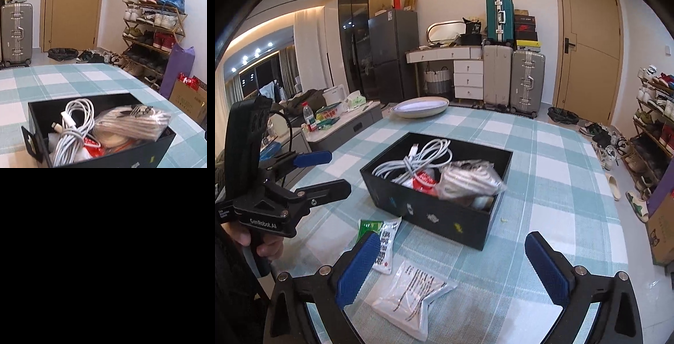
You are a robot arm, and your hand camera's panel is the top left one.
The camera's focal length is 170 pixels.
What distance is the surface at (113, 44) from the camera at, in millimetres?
2522 millimetres
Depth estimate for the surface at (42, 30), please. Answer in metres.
2.275 metres
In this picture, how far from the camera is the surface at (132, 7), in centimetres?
176.4 centimetres
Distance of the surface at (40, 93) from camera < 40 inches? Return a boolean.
True
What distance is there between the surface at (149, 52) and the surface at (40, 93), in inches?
64.6 inches
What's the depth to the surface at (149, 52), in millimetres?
1844 millimetres
